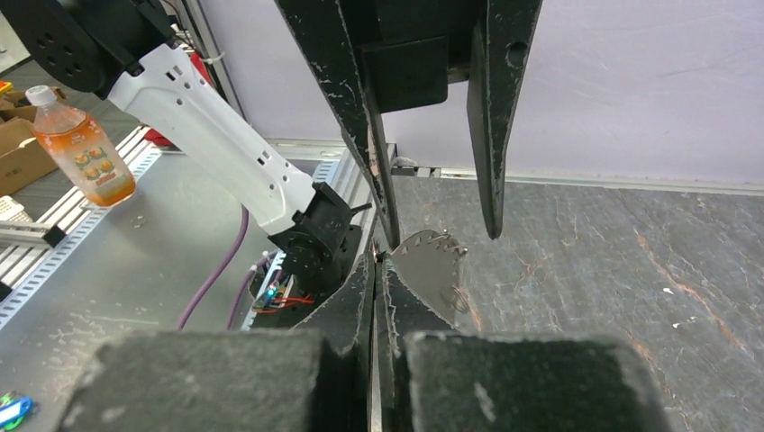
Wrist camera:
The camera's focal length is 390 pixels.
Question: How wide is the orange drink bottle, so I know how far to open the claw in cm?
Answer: roughly 8.5 cm

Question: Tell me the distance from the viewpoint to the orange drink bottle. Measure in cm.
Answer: roughly 59.1 cm

